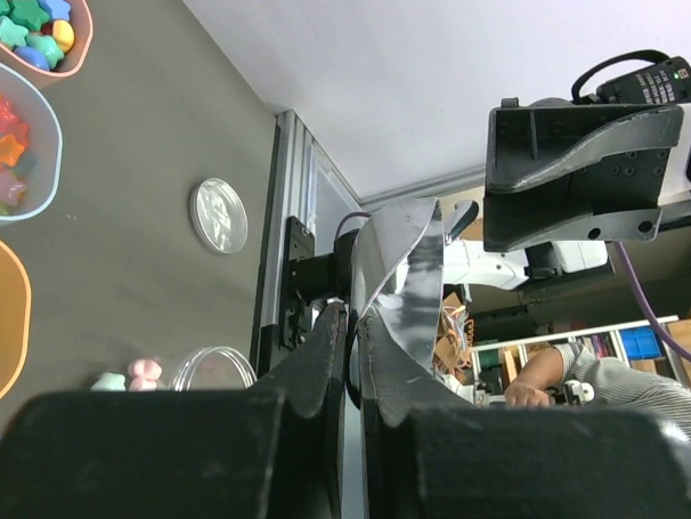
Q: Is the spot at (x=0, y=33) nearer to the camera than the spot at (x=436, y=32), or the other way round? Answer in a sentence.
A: That's the spot at (x=0, y=33).
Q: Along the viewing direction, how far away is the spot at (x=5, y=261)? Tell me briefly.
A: Roughly 255 mm.
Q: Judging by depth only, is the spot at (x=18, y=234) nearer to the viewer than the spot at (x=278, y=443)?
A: no
